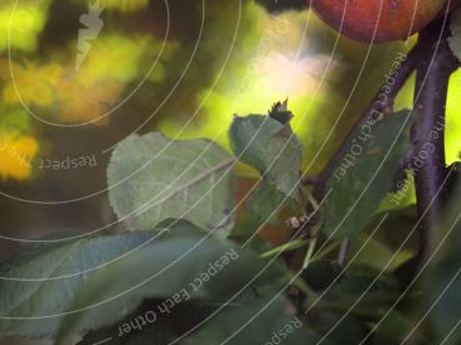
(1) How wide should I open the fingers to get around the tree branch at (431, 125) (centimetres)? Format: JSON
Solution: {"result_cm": 1.2}
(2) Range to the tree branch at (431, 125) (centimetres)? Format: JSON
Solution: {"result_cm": 54.2}
